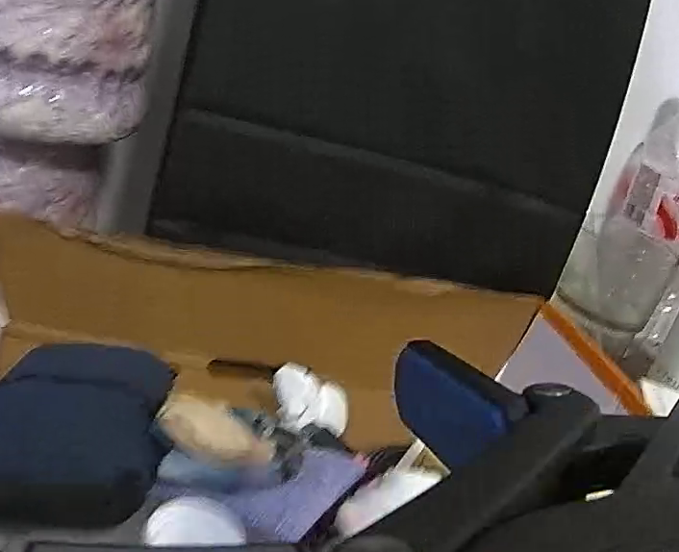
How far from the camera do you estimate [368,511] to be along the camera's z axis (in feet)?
0.83

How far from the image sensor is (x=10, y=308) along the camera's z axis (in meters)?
0.34

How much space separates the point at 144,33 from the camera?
1.216 feet

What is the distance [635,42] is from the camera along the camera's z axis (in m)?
0.39

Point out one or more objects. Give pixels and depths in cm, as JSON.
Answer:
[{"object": "navy pouch", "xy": [51, 451], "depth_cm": 20.5}, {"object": "box", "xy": [272, 297], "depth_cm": 37.6}]

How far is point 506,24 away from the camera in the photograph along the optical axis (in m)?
0.39

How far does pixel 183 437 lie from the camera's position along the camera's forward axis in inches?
9.09

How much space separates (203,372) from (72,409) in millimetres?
150

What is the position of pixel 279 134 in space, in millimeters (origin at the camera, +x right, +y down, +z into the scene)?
(-32, -77, 384)

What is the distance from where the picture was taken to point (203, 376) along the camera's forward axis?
37.7 centimetres

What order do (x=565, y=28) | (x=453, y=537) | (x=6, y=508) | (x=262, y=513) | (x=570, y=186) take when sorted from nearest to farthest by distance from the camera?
(x=453, y=537), (x=6, y=508), (x=262, y=513), (x=565, y=28), (x=570, y=186)

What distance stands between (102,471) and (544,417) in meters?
0.15

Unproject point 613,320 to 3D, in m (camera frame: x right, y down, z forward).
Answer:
(0.192, 0.035, 0.476)

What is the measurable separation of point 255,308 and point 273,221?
55 millimetres

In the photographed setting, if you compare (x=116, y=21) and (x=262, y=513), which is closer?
(x=262, y=513)

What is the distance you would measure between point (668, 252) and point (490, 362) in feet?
0.63

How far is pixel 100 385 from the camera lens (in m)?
0.25

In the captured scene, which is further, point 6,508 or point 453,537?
point 6,508
